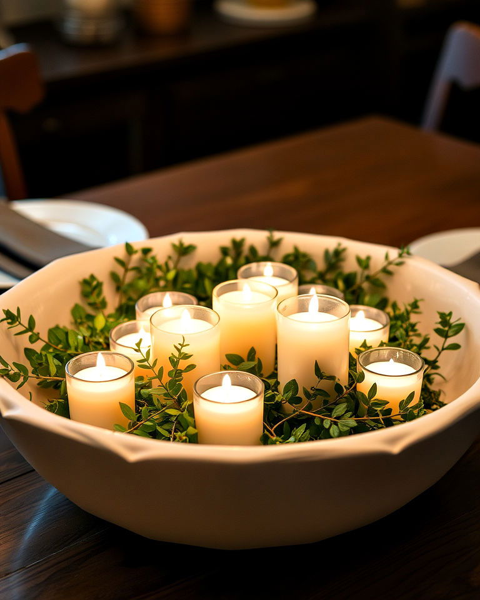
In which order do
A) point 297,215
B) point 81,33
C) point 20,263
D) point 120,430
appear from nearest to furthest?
point 120,430, point 20,263, point 297,215, point 81,33

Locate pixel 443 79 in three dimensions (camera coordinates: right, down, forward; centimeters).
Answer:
(50, -54, 180)

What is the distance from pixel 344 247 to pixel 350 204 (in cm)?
48

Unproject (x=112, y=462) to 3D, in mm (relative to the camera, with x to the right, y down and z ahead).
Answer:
(-88, 111, 506)

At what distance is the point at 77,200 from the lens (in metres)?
1.32

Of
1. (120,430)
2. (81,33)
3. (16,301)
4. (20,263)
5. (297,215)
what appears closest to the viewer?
(120,430)

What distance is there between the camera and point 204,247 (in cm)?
86

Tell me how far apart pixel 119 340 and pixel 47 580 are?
0.75 ft

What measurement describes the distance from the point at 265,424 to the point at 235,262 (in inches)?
11.4

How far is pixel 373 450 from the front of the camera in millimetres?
497

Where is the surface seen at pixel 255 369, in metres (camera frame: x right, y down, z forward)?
(0.01, 0.07, 0.70)

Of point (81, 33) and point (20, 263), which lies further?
point (81, 33)

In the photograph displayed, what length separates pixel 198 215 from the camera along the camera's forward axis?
125 centimetres

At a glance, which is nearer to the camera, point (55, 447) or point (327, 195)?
point (55, 447)

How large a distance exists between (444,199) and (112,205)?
59 cm

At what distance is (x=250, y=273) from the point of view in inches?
31.7

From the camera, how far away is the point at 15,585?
1.86 ft

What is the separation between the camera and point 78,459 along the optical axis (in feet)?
1.72

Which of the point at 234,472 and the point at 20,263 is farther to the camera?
the point at 20,263

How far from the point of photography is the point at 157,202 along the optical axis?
4.29ft

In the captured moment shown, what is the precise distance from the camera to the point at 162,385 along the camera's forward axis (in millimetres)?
626

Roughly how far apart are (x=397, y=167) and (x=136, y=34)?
5.08 feet

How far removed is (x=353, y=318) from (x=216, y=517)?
0.31 m
